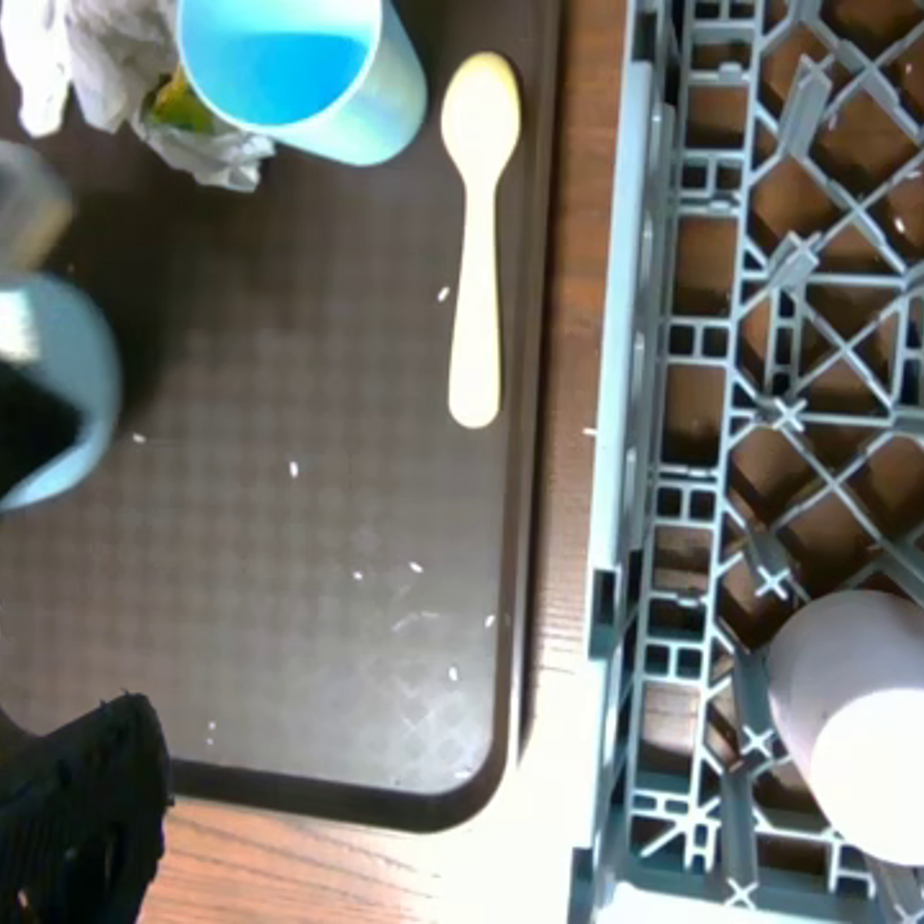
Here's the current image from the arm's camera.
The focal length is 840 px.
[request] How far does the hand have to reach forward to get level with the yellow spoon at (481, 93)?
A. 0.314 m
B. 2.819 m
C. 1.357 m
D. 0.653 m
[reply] A
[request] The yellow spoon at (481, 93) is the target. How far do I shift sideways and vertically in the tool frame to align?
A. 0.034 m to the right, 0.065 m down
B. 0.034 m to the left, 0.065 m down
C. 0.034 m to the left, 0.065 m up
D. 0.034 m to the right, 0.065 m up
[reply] C
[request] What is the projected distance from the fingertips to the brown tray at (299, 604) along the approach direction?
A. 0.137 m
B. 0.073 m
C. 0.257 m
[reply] C
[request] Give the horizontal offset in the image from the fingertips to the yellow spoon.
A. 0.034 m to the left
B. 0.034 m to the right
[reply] A
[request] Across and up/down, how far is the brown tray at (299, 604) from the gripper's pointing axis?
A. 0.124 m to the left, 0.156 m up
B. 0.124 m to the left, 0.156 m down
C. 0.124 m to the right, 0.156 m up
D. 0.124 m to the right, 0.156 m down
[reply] B
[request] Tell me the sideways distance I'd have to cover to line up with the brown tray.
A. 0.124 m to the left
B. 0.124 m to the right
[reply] A
